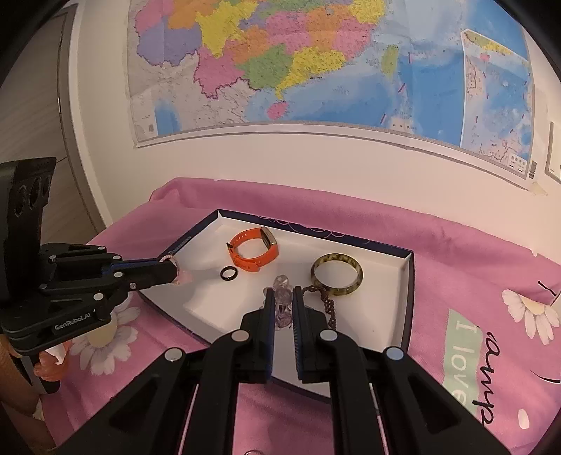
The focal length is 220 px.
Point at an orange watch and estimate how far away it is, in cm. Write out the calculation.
Position in the image: (252, 264)
Edge pixels: (233, 262), (273, 235)
Size in the image = √((273 − 233)² + (262 − 235)²) = 48 px
True size ≈ 6.1 cm
Distance = focal length × true size ÷ size in the image = 220 × 6.1 ÷ 48 = 28.0 cm
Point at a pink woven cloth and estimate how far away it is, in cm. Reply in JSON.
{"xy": [458, 302], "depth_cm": 18.5}
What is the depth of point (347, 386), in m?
0.054
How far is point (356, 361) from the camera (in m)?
0.065
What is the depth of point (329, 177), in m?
0.330
